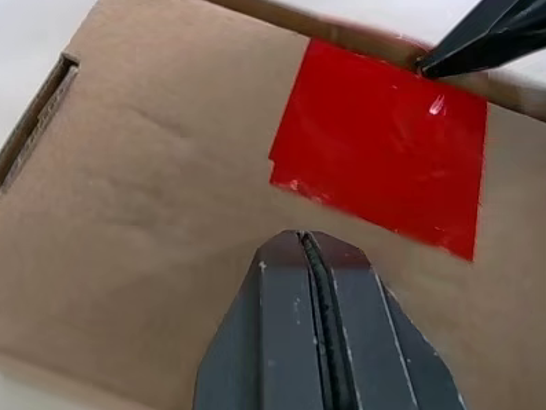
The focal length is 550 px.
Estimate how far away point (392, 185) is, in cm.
11.2
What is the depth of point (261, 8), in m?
0.130
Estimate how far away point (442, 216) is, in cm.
11.0
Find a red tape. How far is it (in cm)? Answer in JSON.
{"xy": [387, 142], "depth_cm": 11.5}
